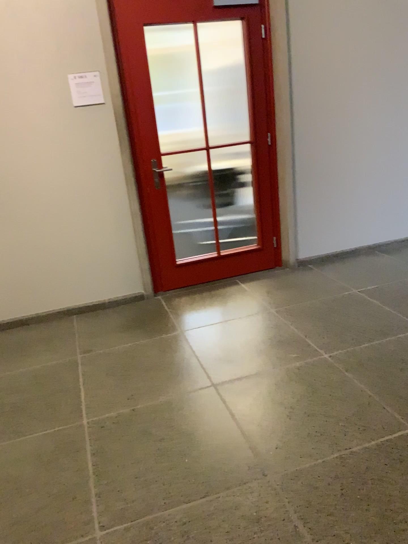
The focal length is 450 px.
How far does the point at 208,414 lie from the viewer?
7.16 ft

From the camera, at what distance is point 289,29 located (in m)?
3.42

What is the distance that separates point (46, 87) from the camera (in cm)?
304

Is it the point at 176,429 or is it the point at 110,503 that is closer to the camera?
the point at 110,503

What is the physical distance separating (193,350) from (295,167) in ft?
6.06

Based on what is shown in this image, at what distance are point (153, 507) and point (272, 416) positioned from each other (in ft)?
2.27

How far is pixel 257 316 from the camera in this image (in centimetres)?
313

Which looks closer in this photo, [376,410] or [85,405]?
[376,410]

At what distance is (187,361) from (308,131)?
2175mm

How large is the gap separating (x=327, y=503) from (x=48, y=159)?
269 centimetres

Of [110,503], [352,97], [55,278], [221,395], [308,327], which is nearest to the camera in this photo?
[110,503]

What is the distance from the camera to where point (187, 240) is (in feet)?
12.2

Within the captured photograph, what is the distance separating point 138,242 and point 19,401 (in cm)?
150

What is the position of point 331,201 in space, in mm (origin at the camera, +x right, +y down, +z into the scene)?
(1124, -562, 3955)

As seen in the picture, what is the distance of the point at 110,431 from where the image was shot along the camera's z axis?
212cm

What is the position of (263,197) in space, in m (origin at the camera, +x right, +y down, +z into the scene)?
(0.51, -0.58, 3.81)

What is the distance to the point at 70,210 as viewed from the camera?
10.8 feet

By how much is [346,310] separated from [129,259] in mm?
1664

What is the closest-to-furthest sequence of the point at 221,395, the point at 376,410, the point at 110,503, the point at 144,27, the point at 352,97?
the point at 110,503 → the point at 376,410 → the point at 221,395 → the point at 144,27 → the point at 352,97

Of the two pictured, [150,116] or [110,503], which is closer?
[110,503]

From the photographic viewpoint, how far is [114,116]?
322 centimetres

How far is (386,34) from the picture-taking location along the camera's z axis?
366 centimetres

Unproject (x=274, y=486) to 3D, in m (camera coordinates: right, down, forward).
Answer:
(0.27, 0.84, 1.73)
